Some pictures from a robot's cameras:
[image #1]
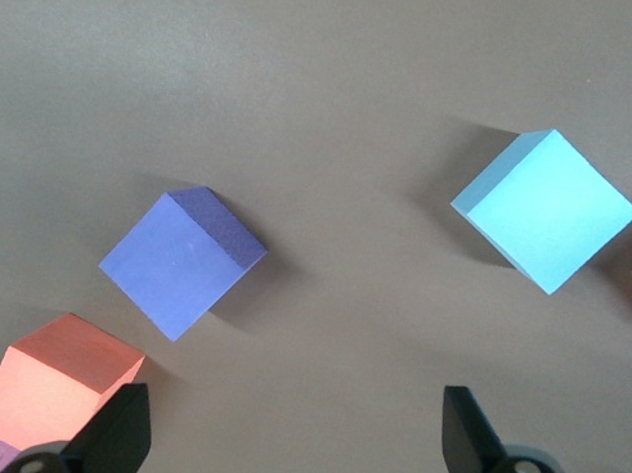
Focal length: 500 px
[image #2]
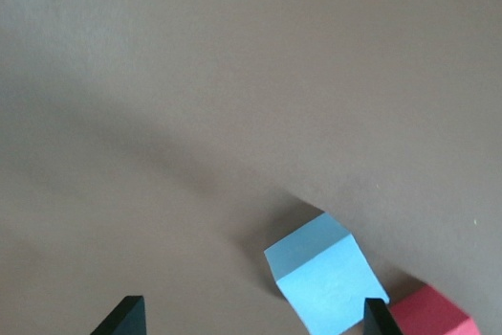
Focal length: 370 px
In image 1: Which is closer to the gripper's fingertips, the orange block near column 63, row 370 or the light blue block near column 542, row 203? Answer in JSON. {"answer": "light blue block"}
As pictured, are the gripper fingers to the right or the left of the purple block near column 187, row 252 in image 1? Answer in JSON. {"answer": "right"}
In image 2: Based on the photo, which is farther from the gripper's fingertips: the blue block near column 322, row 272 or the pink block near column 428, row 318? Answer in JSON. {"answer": "pink block"}
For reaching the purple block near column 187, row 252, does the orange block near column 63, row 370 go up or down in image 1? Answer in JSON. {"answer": "up"}
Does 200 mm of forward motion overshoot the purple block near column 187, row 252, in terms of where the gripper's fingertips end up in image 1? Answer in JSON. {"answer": true}
